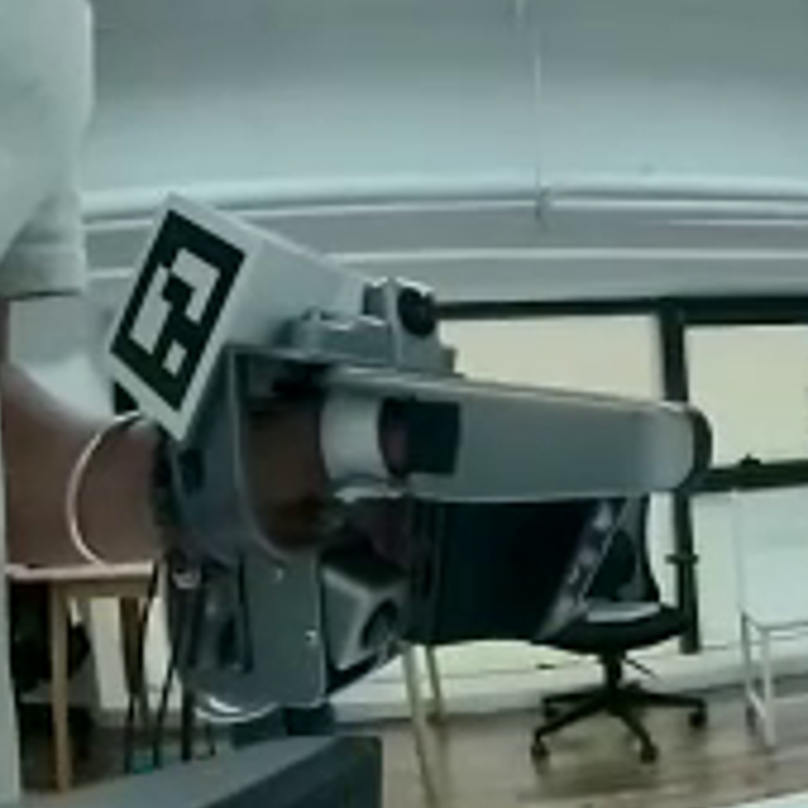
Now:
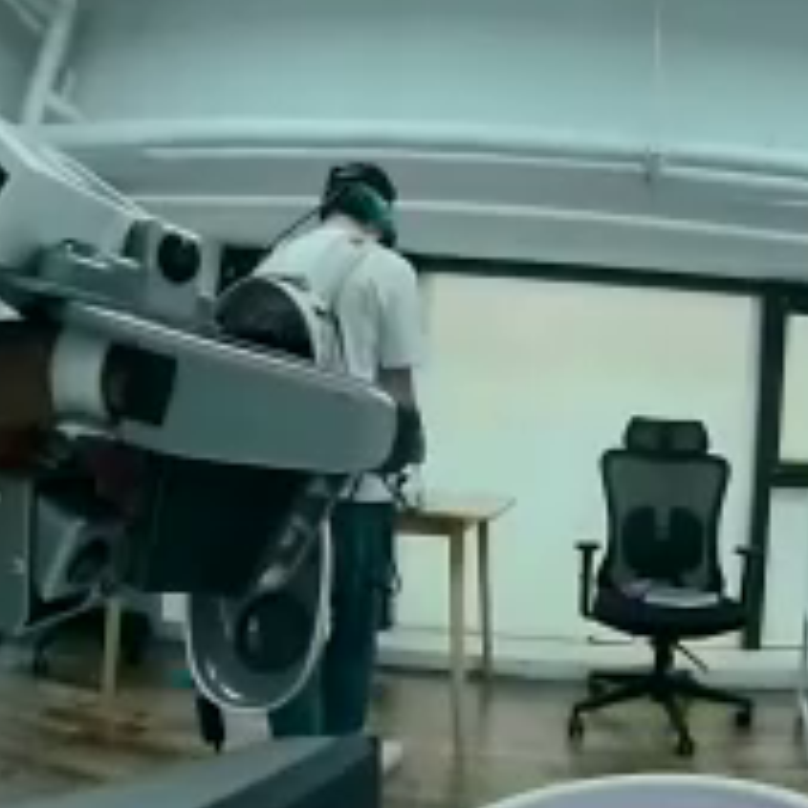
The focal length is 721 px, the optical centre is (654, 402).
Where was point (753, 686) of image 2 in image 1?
[702, 686]
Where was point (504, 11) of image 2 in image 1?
[381, 61]
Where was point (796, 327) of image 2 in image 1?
[693, 338]
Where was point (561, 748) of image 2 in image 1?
[528, 773]
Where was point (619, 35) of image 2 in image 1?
[496, 76]
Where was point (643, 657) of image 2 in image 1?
[592, 674]
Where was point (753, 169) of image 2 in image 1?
[639, 195]
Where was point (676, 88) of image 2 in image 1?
[556, 123]
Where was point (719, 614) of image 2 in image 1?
[660, 622]
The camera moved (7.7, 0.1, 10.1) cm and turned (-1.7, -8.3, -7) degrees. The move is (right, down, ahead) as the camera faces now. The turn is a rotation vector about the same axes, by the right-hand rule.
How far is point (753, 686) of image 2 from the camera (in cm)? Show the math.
Match in image 1: (702, 686)
Lens distortion: too large to triangulate
Estimated depth ≈ 310.1 cm
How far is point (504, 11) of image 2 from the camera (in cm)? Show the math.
Match in image 1: (381, 61)
Lens distortion: too large to triangulate
Estimated depth ≈ 304.7 cm
